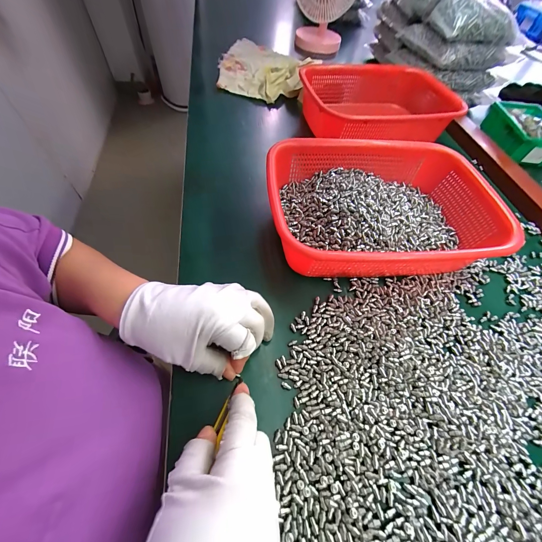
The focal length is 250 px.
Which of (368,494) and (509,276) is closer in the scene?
(368,494)

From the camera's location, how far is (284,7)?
4.324ft

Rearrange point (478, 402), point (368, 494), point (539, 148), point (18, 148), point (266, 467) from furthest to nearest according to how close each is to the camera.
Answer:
point (18, 148), point (539, 148), point (478, 402), point (368, 494), point (266, 467)

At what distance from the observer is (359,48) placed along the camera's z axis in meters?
1.072

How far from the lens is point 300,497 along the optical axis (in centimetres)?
19.6

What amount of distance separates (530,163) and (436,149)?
292 mm

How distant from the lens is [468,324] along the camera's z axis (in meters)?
0.292

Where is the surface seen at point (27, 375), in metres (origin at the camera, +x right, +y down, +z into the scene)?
(-0.152, 0.065, 0.157)

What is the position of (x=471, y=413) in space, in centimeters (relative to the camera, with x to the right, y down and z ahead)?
(19.0, 13.5, 23.7)

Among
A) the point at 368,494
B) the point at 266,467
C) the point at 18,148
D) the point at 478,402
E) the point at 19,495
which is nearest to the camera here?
the point at 19,495

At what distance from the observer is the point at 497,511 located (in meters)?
0.201

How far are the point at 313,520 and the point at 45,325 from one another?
0.818 ft

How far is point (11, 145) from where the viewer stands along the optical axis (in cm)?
106.3

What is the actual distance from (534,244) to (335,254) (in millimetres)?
363

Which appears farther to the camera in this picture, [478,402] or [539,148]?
[539,148]

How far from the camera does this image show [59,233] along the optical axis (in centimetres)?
28.4

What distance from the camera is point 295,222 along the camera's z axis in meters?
0.339

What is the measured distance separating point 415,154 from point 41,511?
1.714 ft

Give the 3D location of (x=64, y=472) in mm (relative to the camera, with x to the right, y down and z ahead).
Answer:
(-126, 123, 153)

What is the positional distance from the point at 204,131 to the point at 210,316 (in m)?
0.491

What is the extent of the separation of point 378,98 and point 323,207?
0.434 metres

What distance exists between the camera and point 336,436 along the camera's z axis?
216 millimetres
